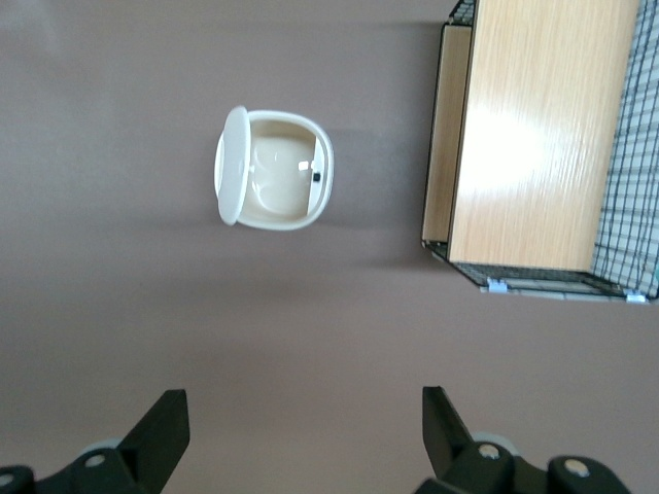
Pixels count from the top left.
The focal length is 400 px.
Measured from the camera, the spot at (70, 313) is 61.5 centimetres away.
Between the spot at (369, 283) and the spot at (488, 138), the one lying at greater depth is the spot at (369, 283).
Between the spot at (303, 129) and the spot at (35, 347), the nearer to the camera turns out to be the spot at (303, 129).
